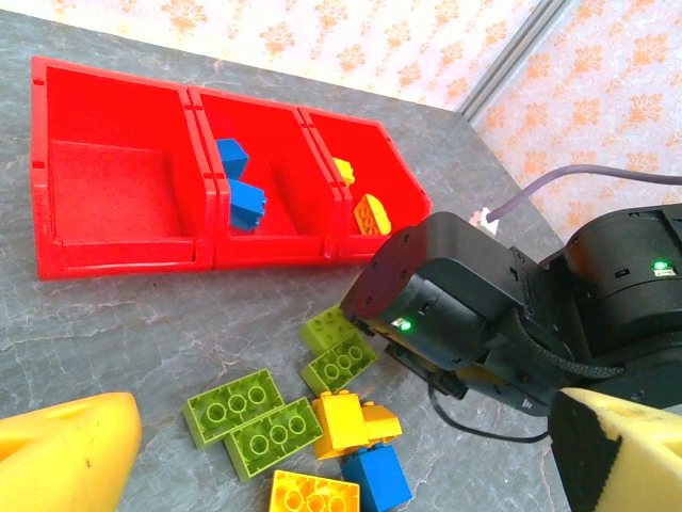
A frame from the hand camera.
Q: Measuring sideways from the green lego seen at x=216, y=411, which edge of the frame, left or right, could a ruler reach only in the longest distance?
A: right
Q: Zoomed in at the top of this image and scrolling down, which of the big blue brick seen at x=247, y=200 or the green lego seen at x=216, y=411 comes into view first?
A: the big blue brick
